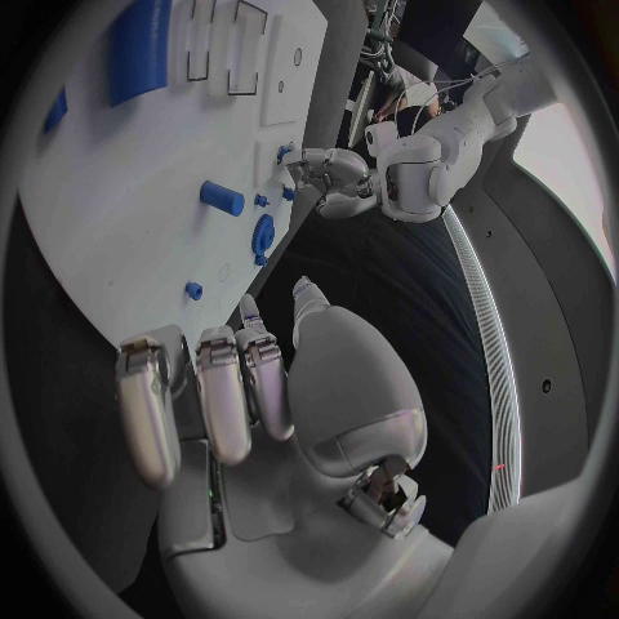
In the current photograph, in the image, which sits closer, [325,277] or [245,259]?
[245,259]

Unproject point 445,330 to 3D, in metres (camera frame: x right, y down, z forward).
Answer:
(0.935, 0.110, 0.923)

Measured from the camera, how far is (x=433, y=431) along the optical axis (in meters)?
0.62

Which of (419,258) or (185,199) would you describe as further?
(419,258)

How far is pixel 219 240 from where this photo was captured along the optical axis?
18.0 cm

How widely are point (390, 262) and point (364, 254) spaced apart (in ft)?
0.69

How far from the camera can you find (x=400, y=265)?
43.75 inches

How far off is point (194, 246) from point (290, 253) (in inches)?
31.19

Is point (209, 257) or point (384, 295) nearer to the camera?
point (209, 257)

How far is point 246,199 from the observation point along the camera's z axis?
20.6 centimetres

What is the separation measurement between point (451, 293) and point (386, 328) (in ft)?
3.09

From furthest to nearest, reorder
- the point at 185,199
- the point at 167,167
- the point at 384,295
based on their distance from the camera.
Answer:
the point at 384,295 → the point at 185,199 → the point at 167,167

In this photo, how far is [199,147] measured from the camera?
0.10 metres

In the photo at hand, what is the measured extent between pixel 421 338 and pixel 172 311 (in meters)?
1.06

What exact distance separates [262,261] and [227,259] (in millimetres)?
98

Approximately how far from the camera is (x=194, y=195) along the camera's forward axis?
0.369ft

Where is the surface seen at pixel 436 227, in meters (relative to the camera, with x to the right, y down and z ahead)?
(1.824, -0.919, 1.883)

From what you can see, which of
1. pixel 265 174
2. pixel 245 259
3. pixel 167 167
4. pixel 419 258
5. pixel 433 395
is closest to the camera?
pixel 167 167

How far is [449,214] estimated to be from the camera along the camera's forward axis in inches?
83.42

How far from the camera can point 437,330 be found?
0.90 metres

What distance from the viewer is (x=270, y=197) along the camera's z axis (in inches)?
10.67

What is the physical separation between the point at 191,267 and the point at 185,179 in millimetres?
68

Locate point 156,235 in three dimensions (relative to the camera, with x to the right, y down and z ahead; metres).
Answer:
(-0.106, -0.043, 0.091)
